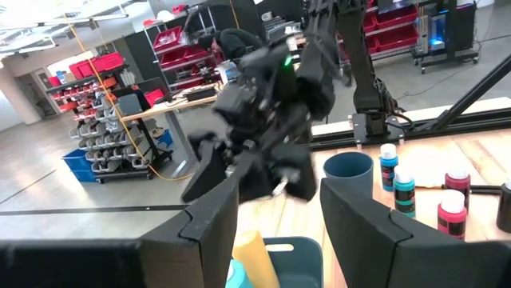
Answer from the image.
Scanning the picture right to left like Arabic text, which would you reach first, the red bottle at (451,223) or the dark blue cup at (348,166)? The red bottle
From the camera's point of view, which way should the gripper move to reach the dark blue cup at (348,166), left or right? Right
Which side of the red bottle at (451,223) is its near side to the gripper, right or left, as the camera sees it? Left
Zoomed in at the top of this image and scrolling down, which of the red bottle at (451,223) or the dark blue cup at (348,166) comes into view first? The dark blue cup
